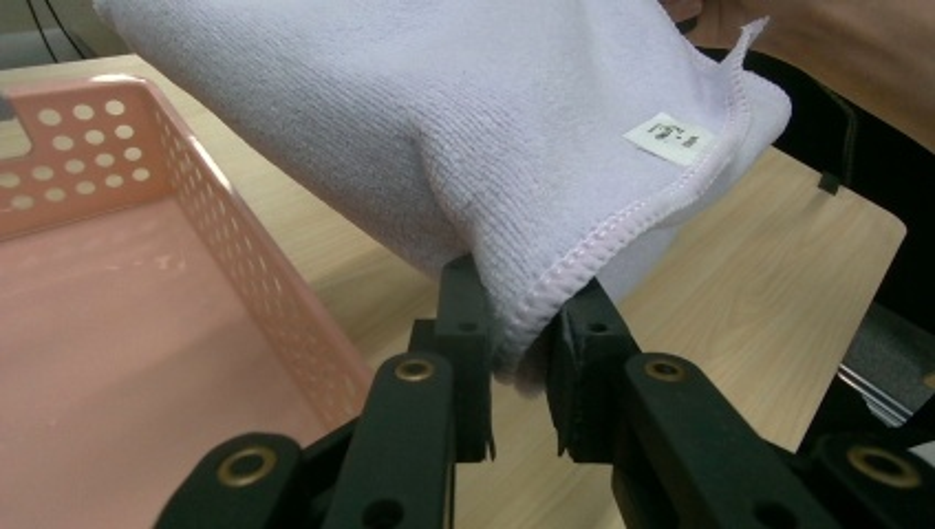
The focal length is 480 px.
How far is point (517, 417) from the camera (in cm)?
27.5
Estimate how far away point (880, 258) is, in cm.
46.1
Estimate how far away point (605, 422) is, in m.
0.080
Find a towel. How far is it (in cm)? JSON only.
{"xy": [464, 133], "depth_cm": 9.7}
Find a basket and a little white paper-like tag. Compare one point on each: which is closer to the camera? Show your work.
Basket: at (133, 329), depth ≈ 26.2 cm
Little white paper-like tag: at (671, 139), depth ≈ 11.9 cm
Comparison: 11.9 < 26.2
Closer to the camera: little white paper-like tag
